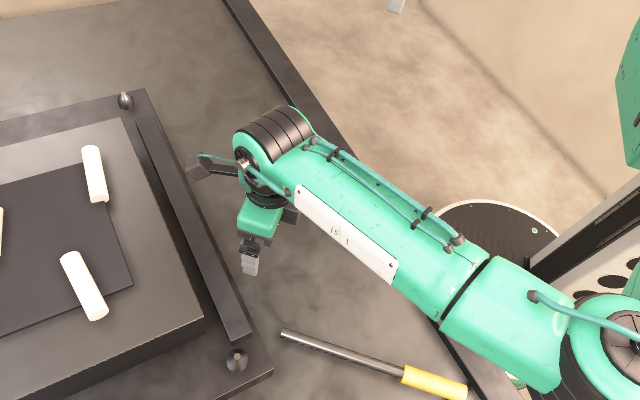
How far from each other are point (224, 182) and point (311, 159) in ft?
1.21

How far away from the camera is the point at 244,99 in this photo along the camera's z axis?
886mm

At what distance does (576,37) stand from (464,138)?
58.9 centimetres

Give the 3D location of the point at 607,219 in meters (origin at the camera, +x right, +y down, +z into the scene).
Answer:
(0.681, 0.046, 1.063)

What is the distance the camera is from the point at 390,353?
2.165ft

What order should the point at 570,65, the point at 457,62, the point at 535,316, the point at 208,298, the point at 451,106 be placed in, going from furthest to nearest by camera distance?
1. the point at 457,62
2. the point at 451,106
3. the point at 570,65
4. the point at 208,298
5. the point at 535,316

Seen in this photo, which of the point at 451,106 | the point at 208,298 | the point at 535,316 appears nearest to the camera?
the point at 535,316

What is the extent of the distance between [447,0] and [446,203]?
122.1 cm

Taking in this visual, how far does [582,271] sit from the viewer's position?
1.09m

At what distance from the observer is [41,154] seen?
0.62 metres

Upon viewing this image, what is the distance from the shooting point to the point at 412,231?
0.39 meters

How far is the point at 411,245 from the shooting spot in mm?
387

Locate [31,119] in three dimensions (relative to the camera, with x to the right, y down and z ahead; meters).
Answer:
(-0.468, -0.131, 0.728)

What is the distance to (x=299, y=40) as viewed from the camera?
221.5 centimetres

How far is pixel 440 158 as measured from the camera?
193.9 cm

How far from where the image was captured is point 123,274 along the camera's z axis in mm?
537

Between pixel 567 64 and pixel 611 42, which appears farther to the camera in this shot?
pixel 567 64

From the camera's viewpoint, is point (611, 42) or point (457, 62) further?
point (457, 62)

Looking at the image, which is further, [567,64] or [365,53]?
[365,53]

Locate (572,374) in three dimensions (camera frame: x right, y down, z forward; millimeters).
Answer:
(181, 125, 321)

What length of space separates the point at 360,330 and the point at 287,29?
1.91 m

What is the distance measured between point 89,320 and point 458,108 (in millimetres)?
1948

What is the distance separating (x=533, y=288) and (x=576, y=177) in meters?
1.93
